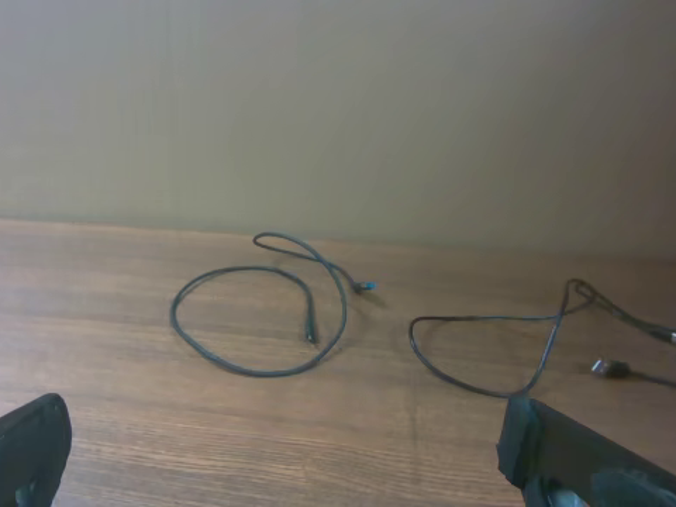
The range from the camera to the spot at pixel (306, 420) is 0.34 m.
In this image, the depth of the plain beige wall located at (297, 97) is roughly 0.57 m.
From the look of it, the spot at pixel (311, 180) is 0.62 m from the camera.
In the real scene, the spot at pixel (204, 92) and the plain beige wall located at (297, 97) are separated by 0.12 m, point to point.
